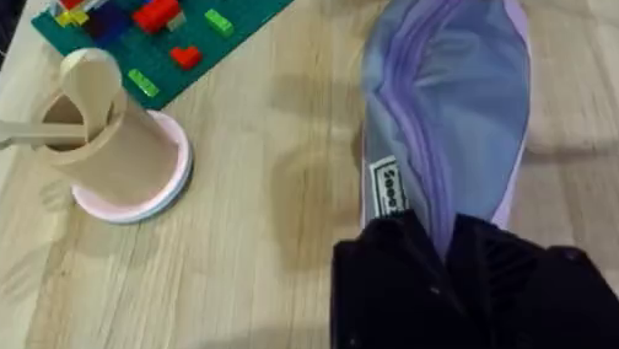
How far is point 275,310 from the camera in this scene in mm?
254

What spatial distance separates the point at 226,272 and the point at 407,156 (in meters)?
0.142

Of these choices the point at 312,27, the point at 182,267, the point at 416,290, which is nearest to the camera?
the point at 416,290

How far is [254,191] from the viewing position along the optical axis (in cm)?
28.9

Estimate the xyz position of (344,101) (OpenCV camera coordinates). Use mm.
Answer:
(24, -50, 310)

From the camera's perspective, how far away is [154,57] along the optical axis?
347 mm

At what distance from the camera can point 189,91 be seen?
333mm

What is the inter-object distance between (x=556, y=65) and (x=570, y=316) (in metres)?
0.242

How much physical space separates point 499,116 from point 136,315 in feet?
0.744

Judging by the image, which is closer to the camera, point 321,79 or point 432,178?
point 432,178

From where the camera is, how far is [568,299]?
11.3 cm

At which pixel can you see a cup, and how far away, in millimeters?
[118,148], 243 millimeters

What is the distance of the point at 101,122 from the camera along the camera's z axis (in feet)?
0.772

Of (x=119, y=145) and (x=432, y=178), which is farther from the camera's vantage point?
(x=119, y=145)

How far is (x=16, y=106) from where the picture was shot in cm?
35.3

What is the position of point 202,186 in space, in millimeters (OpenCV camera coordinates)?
(-71, 8, 296)

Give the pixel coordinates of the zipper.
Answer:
[418, 123]

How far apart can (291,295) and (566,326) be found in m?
0.171

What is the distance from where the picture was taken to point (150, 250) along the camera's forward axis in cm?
28.2
